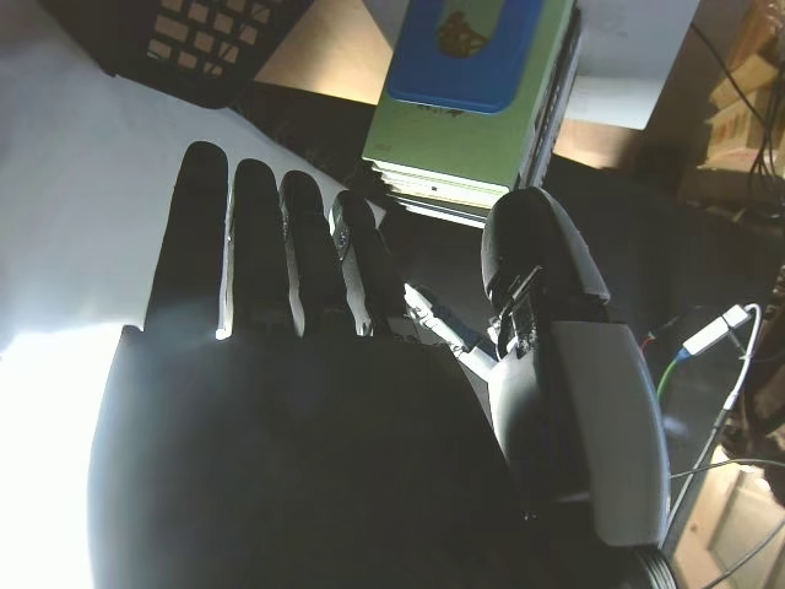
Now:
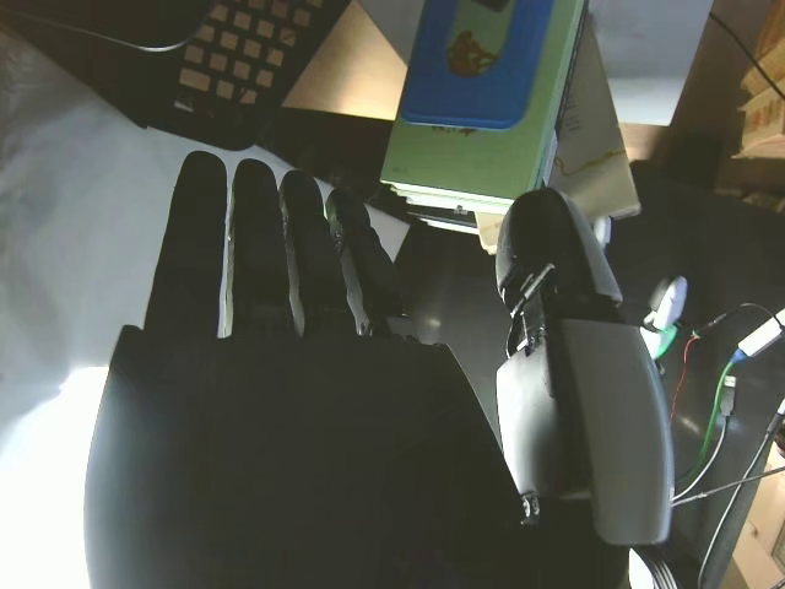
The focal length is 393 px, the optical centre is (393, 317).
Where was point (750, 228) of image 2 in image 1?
[709, 235]
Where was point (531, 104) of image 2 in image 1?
[519, 91]
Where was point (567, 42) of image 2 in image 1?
[557, 31]
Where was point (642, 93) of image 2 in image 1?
[620, 95]
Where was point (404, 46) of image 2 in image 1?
[388, 24]
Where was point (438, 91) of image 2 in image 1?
[427, 69]
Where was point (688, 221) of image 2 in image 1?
[654, 225]
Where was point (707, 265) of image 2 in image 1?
[668, 268]
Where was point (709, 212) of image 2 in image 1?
[673, 218]
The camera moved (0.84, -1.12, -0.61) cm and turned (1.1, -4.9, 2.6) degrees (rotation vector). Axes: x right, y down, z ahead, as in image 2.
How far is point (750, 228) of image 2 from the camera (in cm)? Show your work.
Match in image 1: (709, 235)
Lens distortion: too large to triangulate
Depth ≈ 69.8 cm
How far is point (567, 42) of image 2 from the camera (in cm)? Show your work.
Match in image 1: (557, 31)
Lens distortion: too large to triangulate
Depth ≈ 32.1 cm
